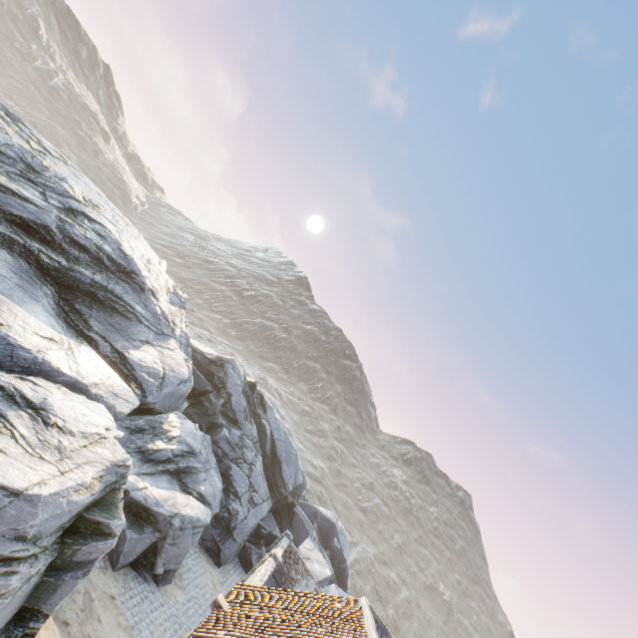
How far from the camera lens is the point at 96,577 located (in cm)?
1005

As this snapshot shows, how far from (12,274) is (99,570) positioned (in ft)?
33.5

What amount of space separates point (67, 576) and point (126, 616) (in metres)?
4.16

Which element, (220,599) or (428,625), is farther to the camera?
(428,625)

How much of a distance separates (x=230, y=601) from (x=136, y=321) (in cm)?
1223

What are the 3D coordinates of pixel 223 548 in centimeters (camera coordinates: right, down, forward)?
(-525, 1266, 1758)

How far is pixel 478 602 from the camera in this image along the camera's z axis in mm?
79062

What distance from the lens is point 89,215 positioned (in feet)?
49.6

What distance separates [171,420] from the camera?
16.5m

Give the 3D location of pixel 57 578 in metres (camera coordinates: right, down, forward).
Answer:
(-6.05, 6.01, 7.38)

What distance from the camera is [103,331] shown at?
1355 cm

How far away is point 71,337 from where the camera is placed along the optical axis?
11.9 meters

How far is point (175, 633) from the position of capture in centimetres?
1143

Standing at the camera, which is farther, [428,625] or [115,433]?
[428,625]

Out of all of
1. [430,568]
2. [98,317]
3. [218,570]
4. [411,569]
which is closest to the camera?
[98,317]

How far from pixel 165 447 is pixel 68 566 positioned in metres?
7.13

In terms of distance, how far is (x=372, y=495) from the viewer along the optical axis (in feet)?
236

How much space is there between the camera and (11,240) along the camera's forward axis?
447 inches

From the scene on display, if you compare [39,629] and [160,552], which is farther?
[160,552]

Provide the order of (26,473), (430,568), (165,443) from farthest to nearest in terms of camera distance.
(430,568), (165,443), (26,473)

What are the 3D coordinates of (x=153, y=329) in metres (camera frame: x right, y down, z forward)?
(-8.76, 0.55, 16.83)

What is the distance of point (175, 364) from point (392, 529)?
6949cm

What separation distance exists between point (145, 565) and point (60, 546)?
20.3 ft
